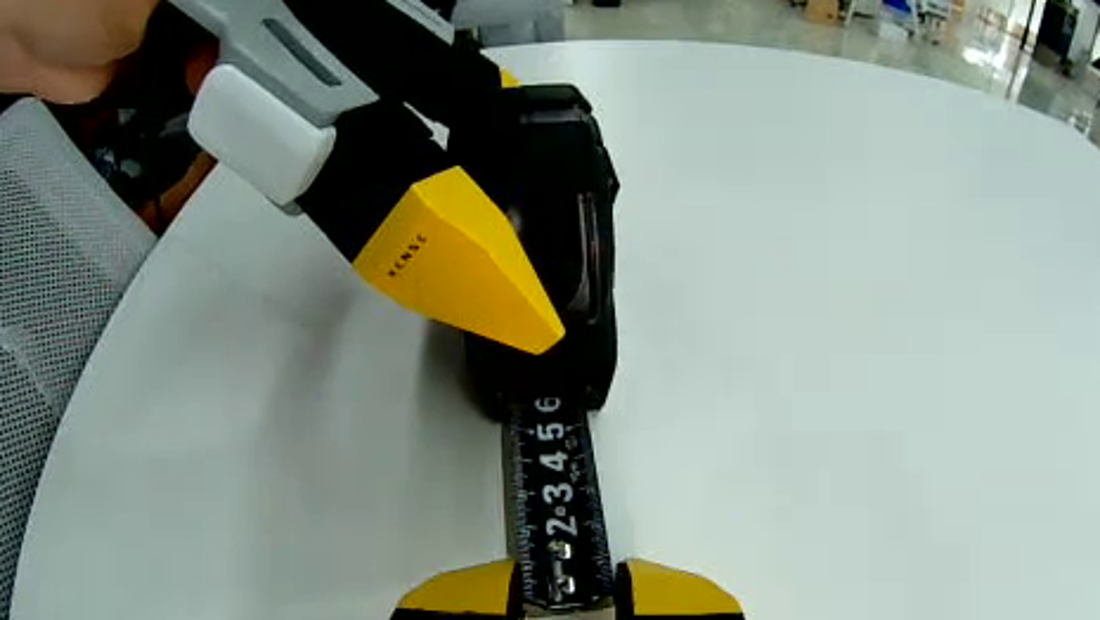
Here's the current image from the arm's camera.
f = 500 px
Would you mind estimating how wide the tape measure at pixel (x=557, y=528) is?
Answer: 2.3 centimeters, roughly.
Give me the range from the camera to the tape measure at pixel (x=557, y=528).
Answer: That's 11.5 centimeters.
